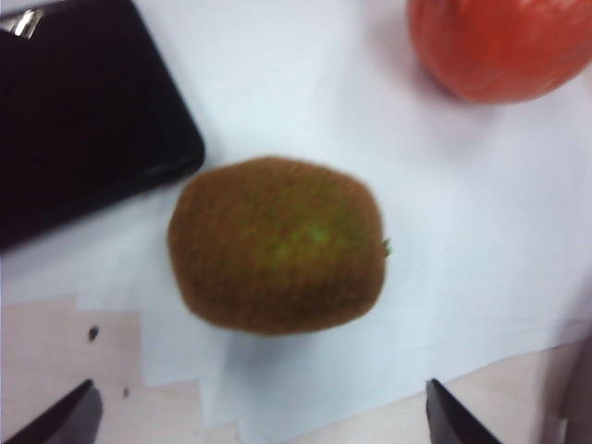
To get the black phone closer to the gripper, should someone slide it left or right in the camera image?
Right

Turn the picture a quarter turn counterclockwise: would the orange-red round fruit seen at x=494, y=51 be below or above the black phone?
Above

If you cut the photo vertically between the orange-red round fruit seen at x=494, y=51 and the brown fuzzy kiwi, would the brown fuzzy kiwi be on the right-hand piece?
No

